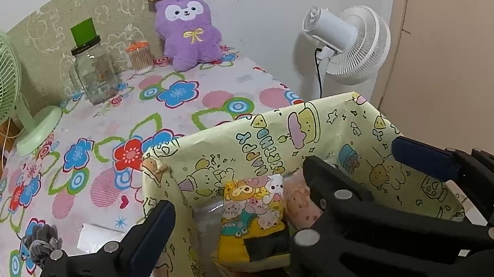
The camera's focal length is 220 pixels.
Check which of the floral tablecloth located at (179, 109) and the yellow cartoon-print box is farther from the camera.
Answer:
the floral tablecloth
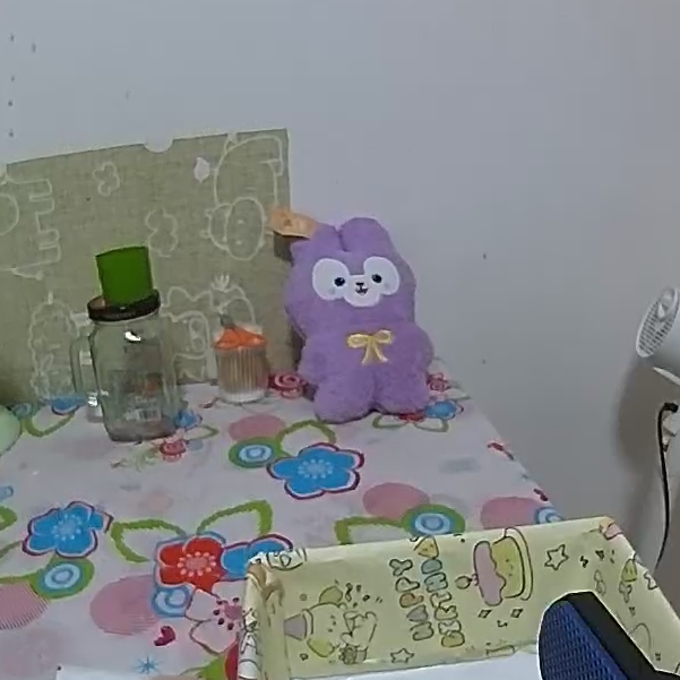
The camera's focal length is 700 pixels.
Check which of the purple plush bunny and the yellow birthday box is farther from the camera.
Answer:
the purple plush bunny
